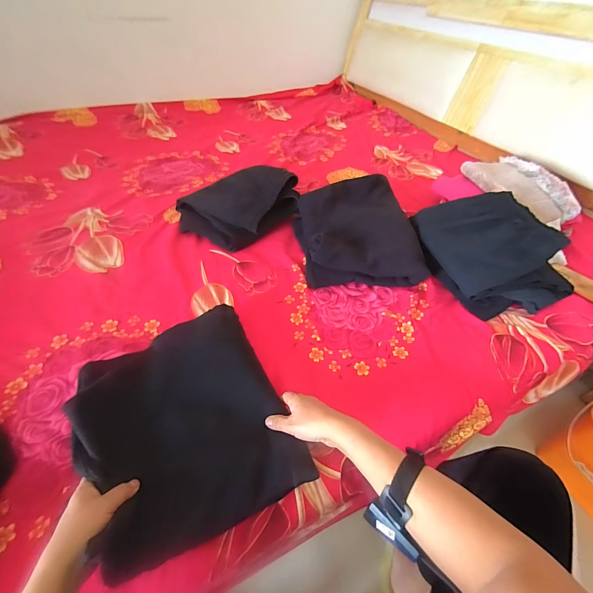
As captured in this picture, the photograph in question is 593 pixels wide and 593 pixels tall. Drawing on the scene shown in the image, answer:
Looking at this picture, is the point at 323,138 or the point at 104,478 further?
the point at 323,138

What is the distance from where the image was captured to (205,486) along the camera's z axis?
0.390 m

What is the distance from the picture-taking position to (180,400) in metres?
0.484

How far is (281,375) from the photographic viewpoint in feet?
1.846

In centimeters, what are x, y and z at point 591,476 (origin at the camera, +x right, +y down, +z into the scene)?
(66.9, 40.9, 68.4)

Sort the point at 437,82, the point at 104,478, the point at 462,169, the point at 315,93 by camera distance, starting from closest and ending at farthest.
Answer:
the point at 104,478
the point at 462,169
the point at 437,82
the point at 315,93

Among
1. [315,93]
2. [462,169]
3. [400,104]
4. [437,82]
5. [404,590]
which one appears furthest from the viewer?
[315,93]

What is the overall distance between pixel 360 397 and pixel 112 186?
1068 mm

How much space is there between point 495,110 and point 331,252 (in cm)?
95.0

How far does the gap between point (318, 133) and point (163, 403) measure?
1334 mm

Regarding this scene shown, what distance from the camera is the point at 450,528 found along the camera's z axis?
29.4 centimetres

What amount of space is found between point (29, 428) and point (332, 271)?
63.6 centimetres

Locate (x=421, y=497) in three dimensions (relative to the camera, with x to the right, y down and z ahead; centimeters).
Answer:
(13.3, 21.3, 31.9)

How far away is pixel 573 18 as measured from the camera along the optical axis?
0.900 m

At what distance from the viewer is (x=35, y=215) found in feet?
2.973

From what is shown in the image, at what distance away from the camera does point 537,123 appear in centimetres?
100.9

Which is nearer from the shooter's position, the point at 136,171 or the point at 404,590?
the point at 404,590

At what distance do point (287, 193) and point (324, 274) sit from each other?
0.284m

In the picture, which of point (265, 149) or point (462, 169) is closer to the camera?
point (462, 169)

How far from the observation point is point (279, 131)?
1.397 m

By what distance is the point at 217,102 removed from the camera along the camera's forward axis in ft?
5.153

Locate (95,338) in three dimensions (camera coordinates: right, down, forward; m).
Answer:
(-0.405, 0.084, 0.605)

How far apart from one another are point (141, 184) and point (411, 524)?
3.862 ft
